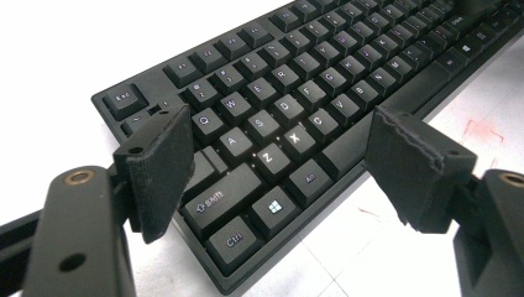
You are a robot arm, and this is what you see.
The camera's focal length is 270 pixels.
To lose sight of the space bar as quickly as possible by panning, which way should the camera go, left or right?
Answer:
left
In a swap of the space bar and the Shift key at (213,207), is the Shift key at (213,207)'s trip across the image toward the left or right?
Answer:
right
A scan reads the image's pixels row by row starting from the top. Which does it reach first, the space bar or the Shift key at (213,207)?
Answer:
the space bar
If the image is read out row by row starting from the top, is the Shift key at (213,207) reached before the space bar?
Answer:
no
